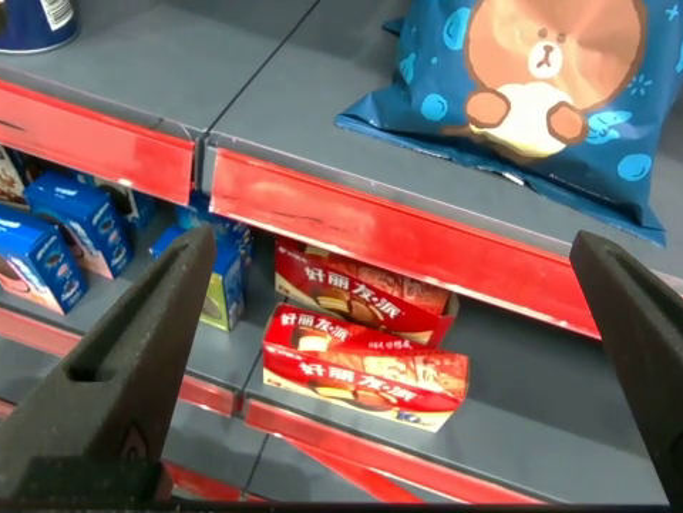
Prompt: Range to the blue bear-print bag at x=552, y=86? Reply in plain English.
Response: Measured from the camera, the blue bear-print bag at x=552, y=86 is 23.9 centimetres away.

